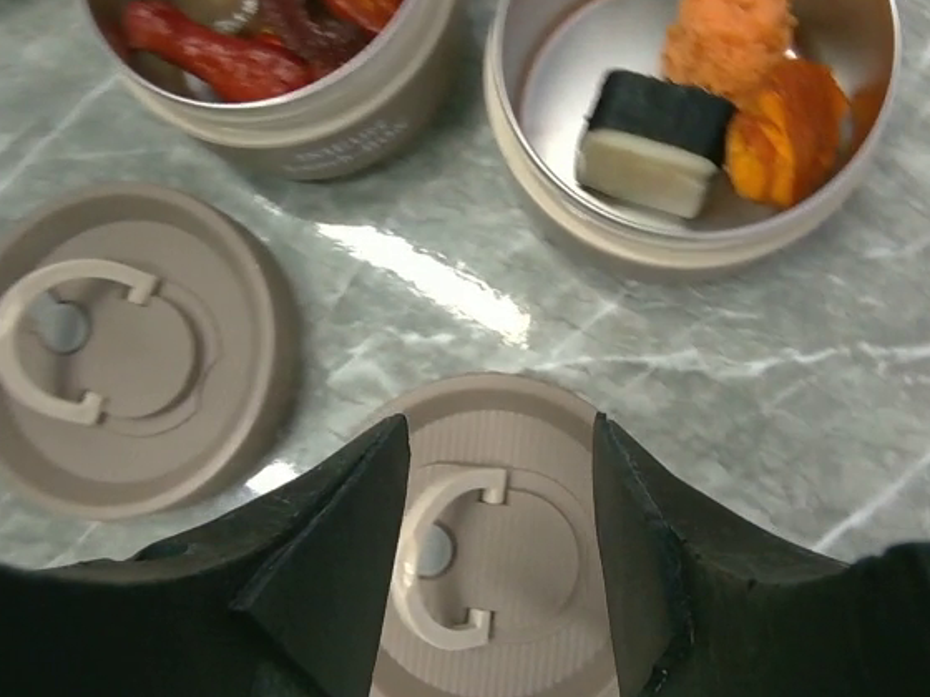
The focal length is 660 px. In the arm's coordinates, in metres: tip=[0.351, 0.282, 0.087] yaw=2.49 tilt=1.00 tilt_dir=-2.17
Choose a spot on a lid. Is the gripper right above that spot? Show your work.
Lid: at (138, 322)
Going straight down, the gripper lands at: (521, 433)
Offset right in the image ≈ -0.129 m
Offset up in the image ≈ 0.037 m
Image right, in the arm's axes = (cos(yaw), sin(yaw)) = (cos(2.49), sin(2.49)) = (-0.795, 0.606)
Image up, in the arm's axes = (-sin(yaw), cos(yaw)) = (-0.606, -0.795)
Move = offset right × image right + offset up × image up = -0.129 × (-0.795, 0.606) + 0.037 × (-0.606, -0.795) = (0.080, -0.108) m
Target = tip + move = (0.351, 0.282) + (0.080, -0.108) = (0.431, 0.174) m
Length of the move = √(0.080² + (-0.108)²) = 0.134 m
Lined up (within 0.02 m)? 0.134 ≥ 0.02, so no
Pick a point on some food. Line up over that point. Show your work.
Food: at (651, 145)
Going straight down, the gripper lands at: (521, 433)
Offset right in the image ≈ 0.039 m
Offset up in the image ≈ 0.079 m
Image right, in the arm's axes = (cos(yaw), sin(yaw)) = (cos(2.49), sin(2.49)) = (-0.795, 0.606)
Image up, in the arm's axes = (-sin(yaw), cos(yaw)) = (-0.606, -0.795)
Move = offset right × image right + offset up × image up = 0.039 × (-0.795, 0.606) + 0.079 × (-0.606, -0.795) = (-0.079, -0.039) m
Target = tip + move = (0.351, 0.282) + (-0.079, -0.039) = (0.272, 0.243) m
Length of the move = √((-0.079)² + (-0.039)²) = 0.088 m
Lined up to begin with (within 0.02 m)? 0.088 ≥ 0.02, so no
